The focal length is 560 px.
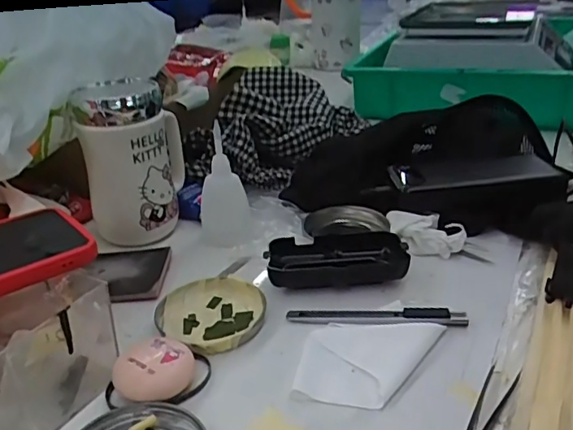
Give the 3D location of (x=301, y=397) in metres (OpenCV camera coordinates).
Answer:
(0.009, 0.110, 0.335)

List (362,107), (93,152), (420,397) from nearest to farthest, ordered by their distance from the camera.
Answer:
1. (420,397)
2. (93,152)
3. (362,107)

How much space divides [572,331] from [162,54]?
45.5 cm

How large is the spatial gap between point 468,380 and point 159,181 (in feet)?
0.99

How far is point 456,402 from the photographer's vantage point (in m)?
0.33

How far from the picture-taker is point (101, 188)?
1.616 feet

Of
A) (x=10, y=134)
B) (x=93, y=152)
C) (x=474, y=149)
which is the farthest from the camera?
(x=474, y=149)

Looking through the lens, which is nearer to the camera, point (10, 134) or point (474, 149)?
point (10, 134)

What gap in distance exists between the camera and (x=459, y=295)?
420 mm

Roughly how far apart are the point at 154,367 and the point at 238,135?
29.9 cm

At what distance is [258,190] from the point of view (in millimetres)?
596

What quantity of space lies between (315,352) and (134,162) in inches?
8.90

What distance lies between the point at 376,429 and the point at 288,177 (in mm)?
325

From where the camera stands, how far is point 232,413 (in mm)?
328

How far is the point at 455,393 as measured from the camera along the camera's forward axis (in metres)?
0.33

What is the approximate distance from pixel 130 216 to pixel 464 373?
1.014ft

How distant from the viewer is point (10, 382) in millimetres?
287

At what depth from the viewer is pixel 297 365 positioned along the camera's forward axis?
1.170 feet

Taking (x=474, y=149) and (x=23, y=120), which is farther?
(x=474, y=149)

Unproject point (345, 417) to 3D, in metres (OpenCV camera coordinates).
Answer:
(0.034, 0.118, 0.323)

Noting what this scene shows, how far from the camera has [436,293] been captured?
0.42 metres

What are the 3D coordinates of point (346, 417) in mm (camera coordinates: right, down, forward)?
(35, 118, 323)
